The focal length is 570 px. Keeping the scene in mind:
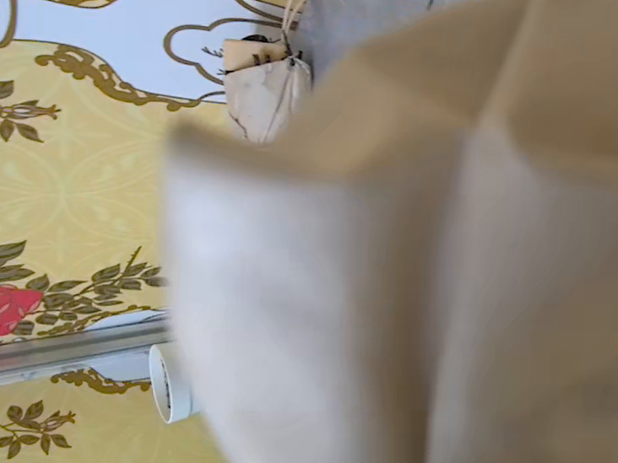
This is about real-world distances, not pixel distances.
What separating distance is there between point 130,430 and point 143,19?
0.61 meters

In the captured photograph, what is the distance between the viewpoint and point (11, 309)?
2.868 ft

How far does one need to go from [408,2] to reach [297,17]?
18.4cm

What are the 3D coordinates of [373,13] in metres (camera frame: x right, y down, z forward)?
(0.053, -0.153, 0.458)

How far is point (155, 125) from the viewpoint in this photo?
2.212 feet

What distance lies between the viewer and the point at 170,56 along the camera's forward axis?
0.61 meters

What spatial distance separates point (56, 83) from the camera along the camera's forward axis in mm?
615

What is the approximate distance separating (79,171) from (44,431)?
0.42m

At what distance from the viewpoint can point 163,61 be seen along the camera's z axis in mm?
613

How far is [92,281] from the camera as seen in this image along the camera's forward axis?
87.3 centimetres

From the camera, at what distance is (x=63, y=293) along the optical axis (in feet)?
2.87

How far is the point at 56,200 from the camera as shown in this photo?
0.73m

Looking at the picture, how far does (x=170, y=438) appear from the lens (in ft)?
3.19

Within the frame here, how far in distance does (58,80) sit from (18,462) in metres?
0.55

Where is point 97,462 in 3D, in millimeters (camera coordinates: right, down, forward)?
(-278, 311, 940)

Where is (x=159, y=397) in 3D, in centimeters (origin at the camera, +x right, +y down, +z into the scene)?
(-17.5, 20.2, 82.7)
